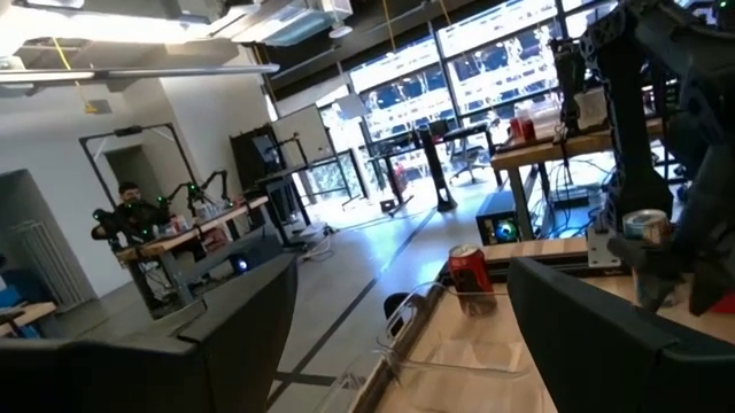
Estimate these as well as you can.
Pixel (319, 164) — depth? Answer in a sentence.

Pixel (319, 164) sits about 4.76 m away.

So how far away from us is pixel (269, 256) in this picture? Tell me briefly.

Approximately 3.66 m.

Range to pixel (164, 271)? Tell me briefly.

3.17 m or so.

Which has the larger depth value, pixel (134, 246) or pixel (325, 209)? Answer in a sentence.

It's pixel (325, 209).

